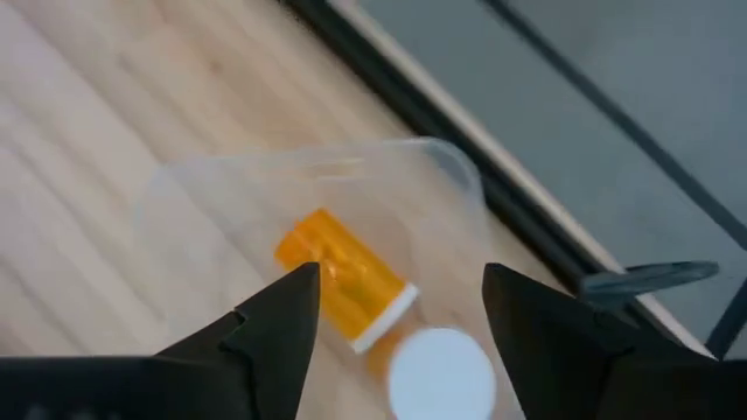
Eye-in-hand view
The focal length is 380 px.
Question: Please estimate the fingertips' distance from the white cap at (441,377).
Answer: The white cap at (441,377) lies roughly 72 mm from the fingertips.

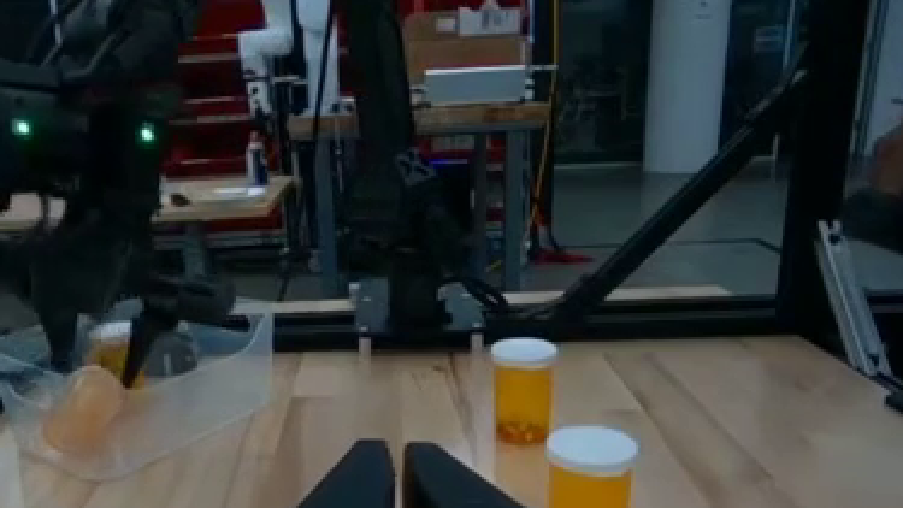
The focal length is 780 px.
Question: Please estimate the fingertips' distance from the white cap at (586,449).
Answer: The white cap at (586,449) lies roughly 319 mm from the fingertips.

